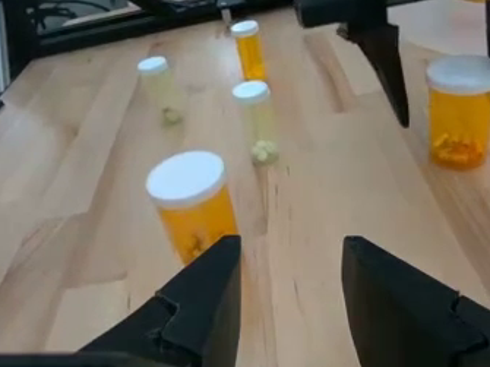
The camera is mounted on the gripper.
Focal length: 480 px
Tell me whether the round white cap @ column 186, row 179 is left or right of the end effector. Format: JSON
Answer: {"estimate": "left"}
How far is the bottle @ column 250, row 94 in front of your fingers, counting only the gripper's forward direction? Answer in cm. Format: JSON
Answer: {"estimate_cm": 24.2}
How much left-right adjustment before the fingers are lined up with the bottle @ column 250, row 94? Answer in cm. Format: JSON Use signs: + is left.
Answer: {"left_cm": 1.4}
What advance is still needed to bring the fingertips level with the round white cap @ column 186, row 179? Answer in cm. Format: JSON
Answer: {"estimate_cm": 14.6}
